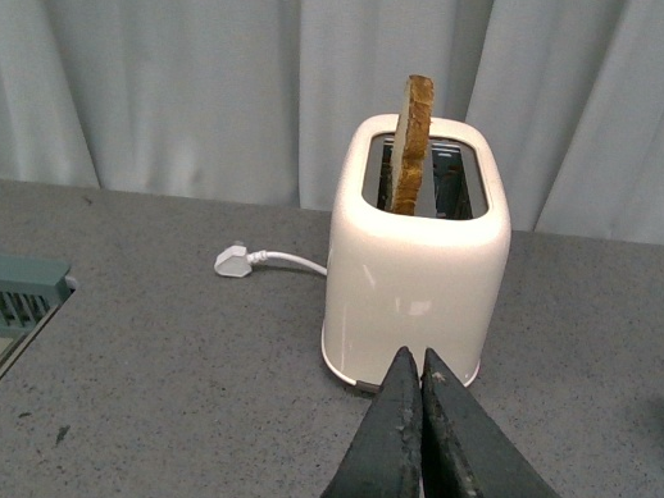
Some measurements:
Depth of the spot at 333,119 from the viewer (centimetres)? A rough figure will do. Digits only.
60

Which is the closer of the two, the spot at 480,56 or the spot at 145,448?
spot at 145,448

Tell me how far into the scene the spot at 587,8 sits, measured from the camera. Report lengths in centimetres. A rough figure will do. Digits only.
50

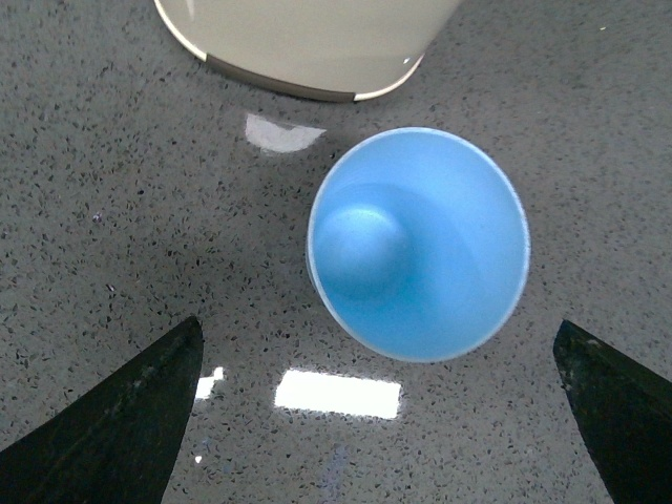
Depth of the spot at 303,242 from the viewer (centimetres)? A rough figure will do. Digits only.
21

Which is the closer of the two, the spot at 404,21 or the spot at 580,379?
spot at 580,379

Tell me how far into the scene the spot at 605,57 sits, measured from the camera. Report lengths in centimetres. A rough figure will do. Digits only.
27

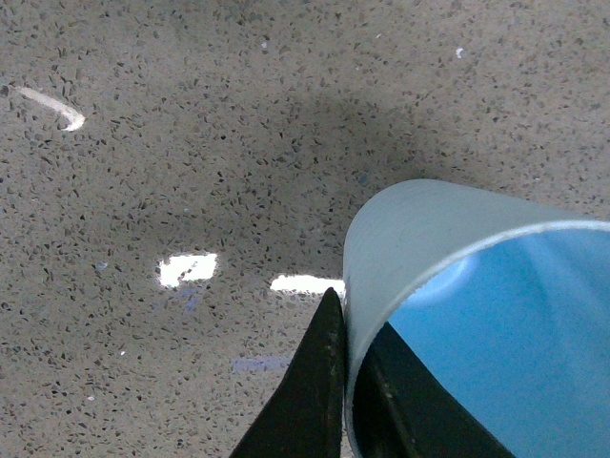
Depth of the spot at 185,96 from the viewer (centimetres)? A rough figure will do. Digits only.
15

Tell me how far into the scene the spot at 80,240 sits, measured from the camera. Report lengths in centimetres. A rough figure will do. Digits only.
16

